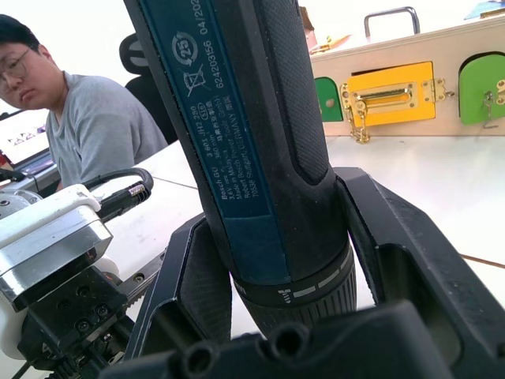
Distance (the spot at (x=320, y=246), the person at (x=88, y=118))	0.944 meters
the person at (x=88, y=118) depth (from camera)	0.858 meters
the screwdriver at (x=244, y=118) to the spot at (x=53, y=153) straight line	1.138 meters
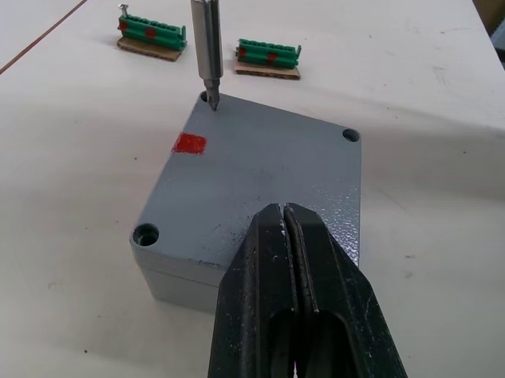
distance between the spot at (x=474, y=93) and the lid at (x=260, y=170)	0.269 meters
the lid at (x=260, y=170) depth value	0.116 meters
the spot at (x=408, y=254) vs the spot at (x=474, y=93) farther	The spot at (x=474, y=93)
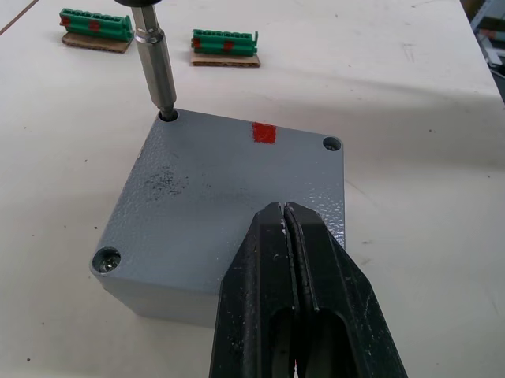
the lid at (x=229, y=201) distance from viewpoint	0.104 meters
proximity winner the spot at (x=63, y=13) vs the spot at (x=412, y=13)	The spot at (x=63, y=13)
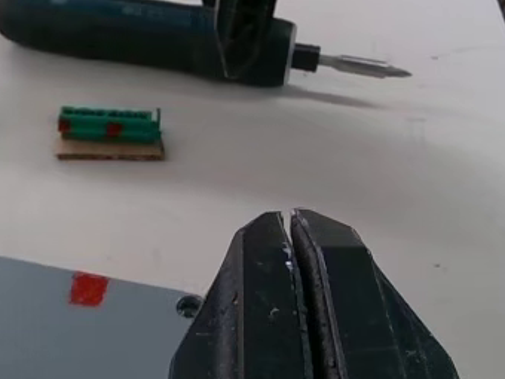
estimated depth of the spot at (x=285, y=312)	0.067 meters
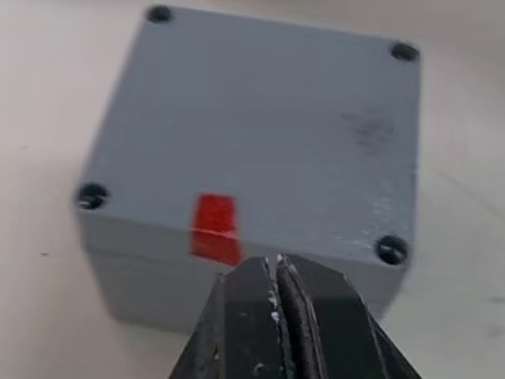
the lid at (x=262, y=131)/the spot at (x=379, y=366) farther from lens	The lid at (x=262, y=131)
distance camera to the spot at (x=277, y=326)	0.072 meters
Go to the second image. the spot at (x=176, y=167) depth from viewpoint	0.110 meters
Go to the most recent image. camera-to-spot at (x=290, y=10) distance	0.272 meters
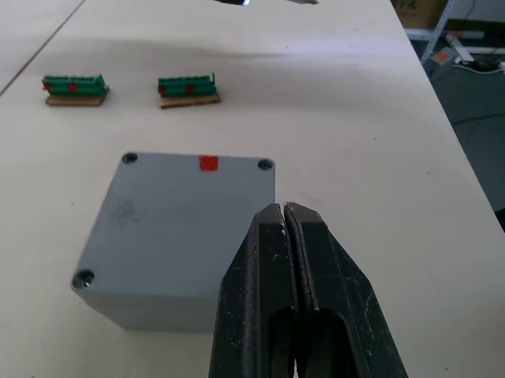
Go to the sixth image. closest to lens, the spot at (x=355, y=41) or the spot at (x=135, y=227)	The spot at (x=135, y=227)
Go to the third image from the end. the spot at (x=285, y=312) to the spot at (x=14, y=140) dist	0.239 meters
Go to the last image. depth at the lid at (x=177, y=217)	0.126 meters
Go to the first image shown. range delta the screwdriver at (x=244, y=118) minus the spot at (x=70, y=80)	-0.830 meters
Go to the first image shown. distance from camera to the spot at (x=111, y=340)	0.120 meters
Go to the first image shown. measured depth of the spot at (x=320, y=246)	0.074 meters
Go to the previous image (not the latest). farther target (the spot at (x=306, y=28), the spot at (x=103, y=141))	The spot at (x=306, y=28)
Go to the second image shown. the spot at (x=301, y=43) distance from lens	0.277 meters
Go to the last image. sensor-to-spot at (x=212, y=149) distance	0.230 meters
